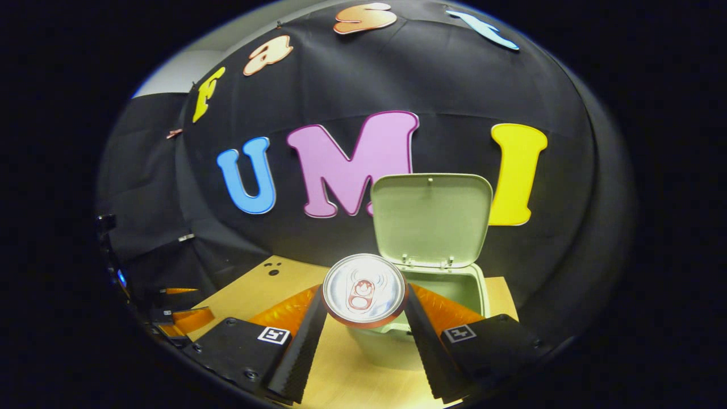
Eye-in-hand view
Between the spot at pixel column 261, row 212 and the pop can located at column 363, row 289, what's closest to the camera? It looks like the pop can located at column 363, row 289 is nearer.
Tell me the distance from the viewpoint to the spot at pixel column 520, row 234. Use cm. 39.3cm or so.
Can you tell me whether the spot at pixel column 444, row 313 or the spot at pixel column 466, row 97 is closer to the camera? The spot at pixel column 444, row 313, I think.
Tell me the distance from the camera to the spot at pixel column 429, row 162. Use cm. Its depth is about 38.5cm.
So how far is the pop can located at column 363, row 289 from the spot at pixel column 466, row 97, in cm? Close to 44.5cm.
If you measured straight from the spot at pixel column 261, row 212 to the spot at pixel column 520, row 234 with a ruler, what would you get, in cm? Roughly 88.7cm in a straight line.
